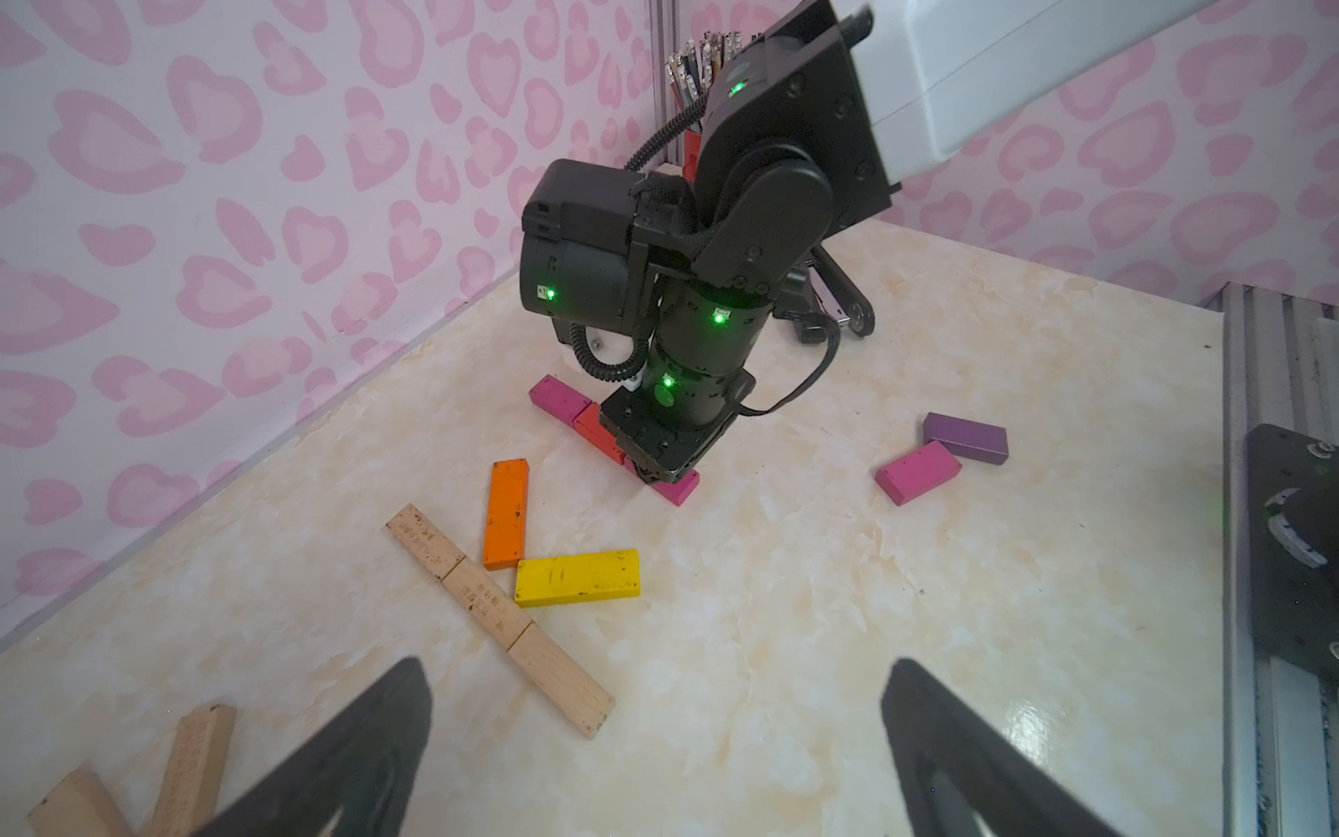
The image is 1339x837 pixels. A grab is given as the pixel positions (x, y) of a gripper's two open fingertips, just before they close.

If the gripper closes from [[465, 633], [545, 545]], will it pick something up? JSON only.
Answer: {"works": true}

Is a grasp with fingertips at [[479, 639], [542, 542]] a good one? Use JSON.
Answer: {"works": true}

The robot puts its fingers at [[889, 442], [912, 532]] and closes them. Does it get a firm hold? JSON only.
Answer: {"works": true}

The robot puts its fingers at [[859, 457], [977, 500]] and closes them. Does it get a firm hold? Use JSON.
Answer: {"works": true}

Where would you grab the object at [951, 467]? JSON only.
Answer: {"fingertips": [[908, 444], [1013, 479]]}

